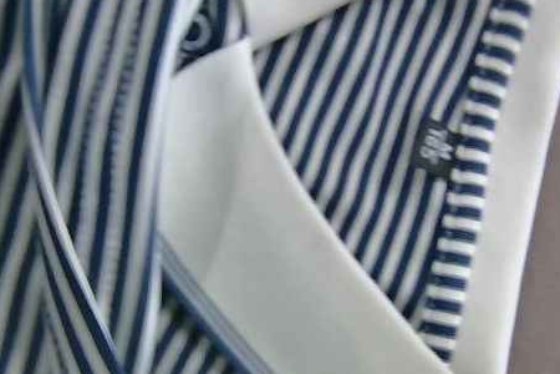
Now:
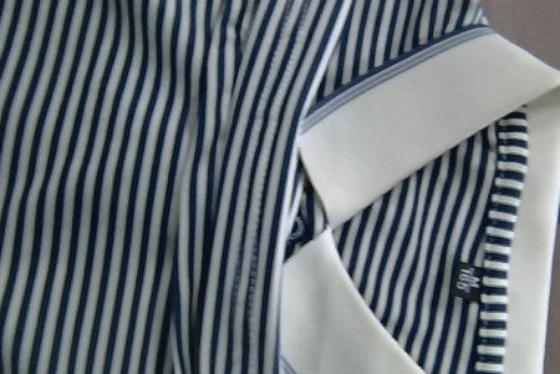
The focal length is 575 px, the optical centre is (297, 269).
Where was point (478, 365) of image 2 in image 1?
[436, 266]
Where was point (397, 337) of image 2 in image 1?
[329, 217]
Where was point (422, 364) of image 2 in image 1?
[359, 258]
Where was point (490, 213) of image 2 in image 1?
[478, 58]
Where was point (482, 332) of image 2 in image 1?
[447, 220]
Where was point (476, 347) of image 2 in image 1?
[436, 240]
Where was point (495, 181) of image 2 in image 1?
[491, 14]
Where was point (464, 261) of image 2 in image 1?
[435, 120]
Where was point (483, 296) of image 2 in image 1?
[455, 171]
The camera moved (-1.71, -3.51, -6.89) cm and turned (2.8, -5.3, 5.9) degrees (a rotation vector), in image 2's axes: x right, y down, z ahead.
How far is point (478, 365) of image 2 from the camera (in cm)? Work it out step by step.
Match in image 1: (436, 266)
Lens distortion: small
Corrected for the turn = (436, 266) rotated by (-2.8, 5.3, -5.9) degrees = (494, 277)
Parallax in y = 277 − 365 = -88 px
Pixels from centre = 277 − 269 = 8 px
Depth = (focal length × move down − pixels from centre × move ahead) / parallax = (575 × (-3.51) − 8 × (-6.89)) / (-88) = (-2018.25 − (-55.12)) / (-88) = -1963.13 / (-88) = 22.3 cm
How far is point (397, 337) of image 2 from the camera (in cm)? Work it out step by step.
Match in image 1: (329, 217)
Lens distortion: small
Corrected for the turn = (329, 217) rotated by (-2.8, 5.3, -5.9) degrees = (378, 239)
Parallax in y = 239 − 337 = -98 px
Pixels from centre = 239 − 269 = -30 px
Depth = (focal length × move down − pixels from centre × move ahead) / parallax = (575 × (-3.51) − (-30) × (-6.89)) / (-98) = (-2018.25 − 206.7) / (-98) = -2224.95 / (-98) = 22.7 cm
